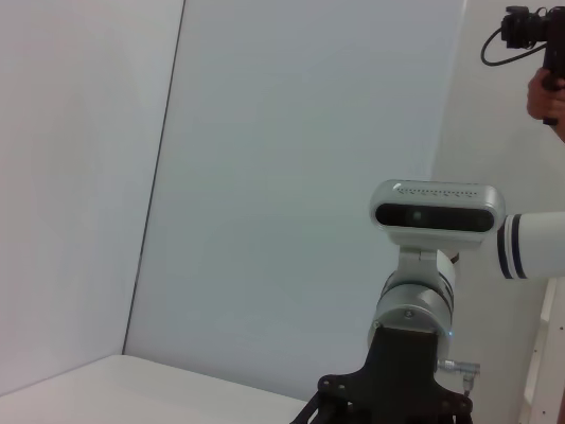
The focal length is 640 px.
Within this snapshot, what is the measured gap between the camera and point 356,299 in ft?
3.012

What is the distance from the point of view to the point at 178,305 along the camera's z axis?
0.959 meters

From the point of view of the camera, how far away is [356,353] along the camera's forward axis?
0.917 meters

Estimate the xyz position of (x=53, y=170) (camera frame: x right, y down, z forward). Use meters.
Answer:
(-0.252, -0.046, 0.722)

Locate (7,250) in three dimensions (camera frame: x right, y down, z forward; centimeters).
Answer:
(-28.0, 4.0, 67.1)

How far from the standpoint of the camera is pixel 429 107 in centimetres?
90.8

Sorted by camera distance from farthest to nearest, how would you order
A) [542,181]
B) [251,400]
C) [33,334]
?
[542,181]
[251,400]
[33,334]

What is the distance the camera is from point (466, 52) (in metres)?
1.682

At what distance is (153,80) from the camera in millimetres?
916

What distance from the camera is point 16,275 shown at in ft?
2.263

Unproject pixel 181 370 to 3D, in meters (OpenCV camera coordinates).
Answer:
(-0.145, 0.229, 0.932)

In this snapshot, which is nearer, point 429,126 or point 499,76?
point 429,126

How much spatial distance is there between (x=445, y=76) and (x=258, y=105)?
26.8 cm

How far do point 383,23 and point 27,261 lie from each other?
0.565 m

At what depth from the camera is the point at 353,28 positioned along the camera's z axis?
3.032 ft

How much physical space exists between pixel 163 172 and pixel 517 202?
1.046 metres

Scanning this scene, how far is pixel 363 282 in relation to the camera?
91.7 cm

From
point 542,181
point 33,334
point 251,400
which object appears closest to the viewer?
point 33,334

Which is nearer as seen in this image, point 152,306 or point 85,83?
point 85,83

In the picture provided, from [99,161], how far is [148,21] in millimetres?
207

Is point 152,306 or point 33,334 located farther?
point 152,306

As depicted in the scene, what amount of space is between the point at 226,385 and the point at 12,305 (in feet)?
1.063

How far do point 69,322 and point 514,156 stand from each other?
1.245 meters
